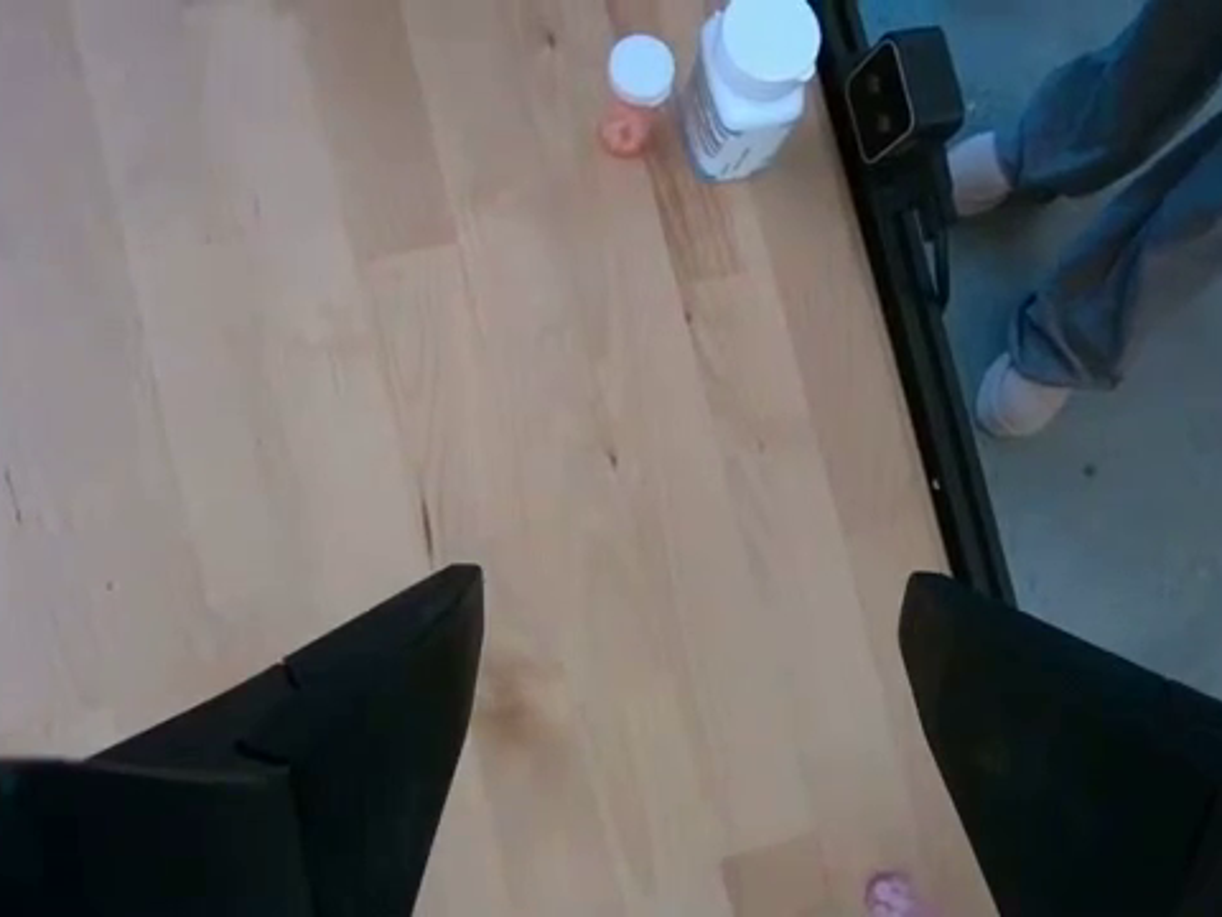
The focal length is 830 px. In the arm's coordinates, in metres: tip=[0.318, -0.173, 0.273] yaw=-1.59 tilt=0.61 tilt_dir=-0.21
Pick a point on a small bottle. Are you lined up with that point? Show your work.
Small bottle: at (640, 59)
Spot straight below the gripper: (567, 655)
Error right in the image ≈ 0.020 m
Error up in the image ≈ 0.236 m
Image right, in the arm's axes = (cos(yaw), sin(yaw)) = (cos(-1.59), sin(-1.59)) = (-0.019, -1.000)
Image up, in the arm's axes = (-sin(yaw), cos(yaw)) = (1.000, -0.019)
Move = error right × image right + error up × image up = 0.020 × (-0.019, -1.000) + 0.236 × (1.000, -0.019) = (0.236, -0.024) m
New position = tip + move = (0.318, -0.173) + (0.236, -0.024) = (0.554, -0.197) m
Distance to move = √(0.236² + (-0.024)²) = 0.237 m
Lined up (within 0.02 m)? 0.237 ≥ 0.02, so no
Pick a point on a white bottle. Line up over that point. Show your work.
White bottle: at (742, 149)
Spot straight below the gripper: (567, 655)
Error right in the image ≈ 0.071 m
Error up in the image ≈ 0.219 m
Image right, in the arm's axes = (cos(yaw), sin(yaw)) = (cos(-1.59), sin(-1.59)) = (-0.019, -1.000)
Image up, in the arm's axes = (-sin(yaw), cos(yaw)) = (1.000, -0.019)
Move = error right × image right + error up × image up = 0.071 × (-0.019, -1.000) + 0.219 × (1.000, -0.019) = (0.218, -0.075) m
New position = tip + move = (0.318, -0.173) + (0.218, -0.075) = (0.536, -0.248) m
Distance to move = √(0.218² + (-0.075)²) = 0.231 m
Lined up before the move (within 0.02 m)? 0.231 ≥ 0.02, so no
